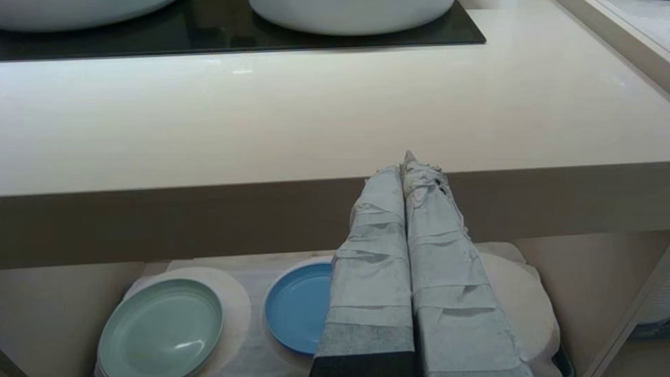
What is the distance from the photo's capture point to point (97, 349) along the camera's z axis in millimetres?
770

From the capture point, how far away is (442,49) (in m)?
0.580

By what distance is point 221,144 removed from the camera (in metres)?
0.431

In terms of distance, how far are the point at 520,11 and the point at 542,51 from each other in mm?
147

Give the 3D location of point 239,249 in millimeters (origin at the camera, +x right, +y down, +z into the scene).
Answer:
(-94, 60, 444)

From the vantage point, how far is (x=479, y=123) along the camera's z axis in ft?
1.450

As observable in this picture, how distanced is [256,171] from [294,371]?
1.379ft

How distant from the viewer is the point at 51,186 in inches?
15.48

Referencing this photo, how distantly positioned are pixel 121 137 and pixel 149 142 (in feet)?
0.108

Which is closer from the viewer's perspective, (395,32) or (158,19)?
(395,32)

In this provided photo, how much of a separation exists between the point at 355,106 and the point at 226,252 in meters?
0.200

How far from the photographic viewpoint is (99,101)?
0.505 meters

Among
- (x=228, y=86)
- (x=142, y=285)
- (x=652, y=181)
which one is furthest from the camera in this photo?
(x=142, y=285)

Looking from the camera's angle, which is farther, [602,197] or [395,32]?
[395,32]

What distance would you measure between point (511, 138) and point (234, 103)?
29.0 centimetres

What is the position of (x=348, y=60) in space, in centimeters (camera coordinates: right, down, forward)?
(1.7, -16.0, 56.3)

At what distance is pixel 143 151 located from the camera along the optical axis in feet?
1.405

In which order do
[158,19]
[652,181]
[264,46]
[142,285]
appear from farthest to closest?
[142,285]
[158,19]
[264,46]
[652,181]

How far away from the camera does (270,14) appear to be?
2.060 feet

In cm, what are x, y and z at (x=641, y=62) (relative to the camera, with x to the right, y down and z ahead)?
(36.5, -15.0, 51.0)

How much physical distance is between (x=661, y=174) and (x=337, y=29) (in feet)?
1.341

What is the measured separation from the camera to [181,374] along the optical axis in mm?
680

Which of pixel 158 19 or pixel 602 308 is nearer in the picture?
pixel 602 308
